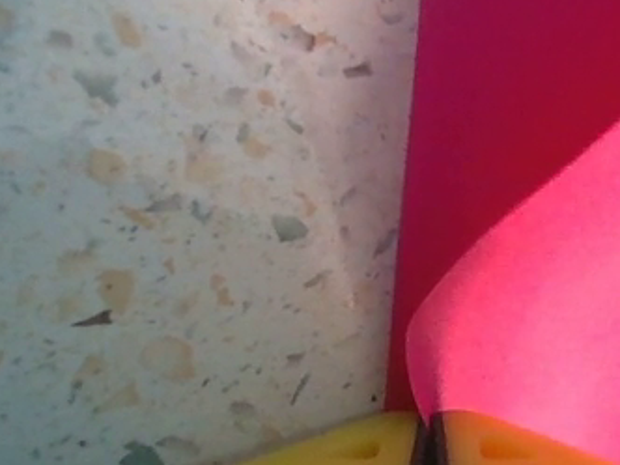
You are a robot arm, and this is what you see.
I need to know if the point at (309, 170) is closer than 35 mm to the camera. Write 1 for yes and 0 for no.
0
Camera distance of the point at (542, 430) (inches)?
about 4 in
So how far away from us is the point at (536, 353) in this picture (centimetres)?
about 10 cm
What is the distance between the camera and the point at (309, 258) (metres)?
about 0.08 m
